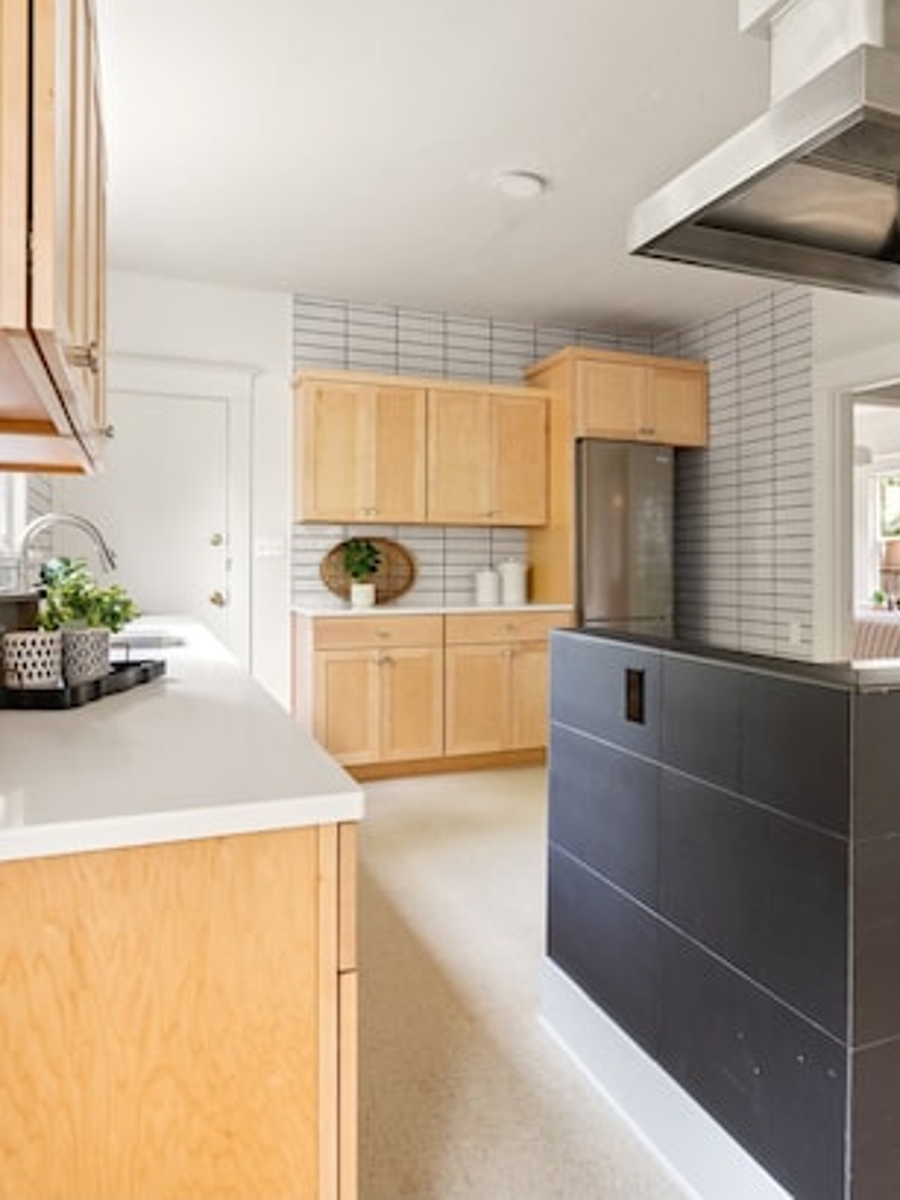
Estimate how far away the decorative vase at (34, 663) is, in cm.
158.9
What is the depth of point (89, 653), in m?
1.670
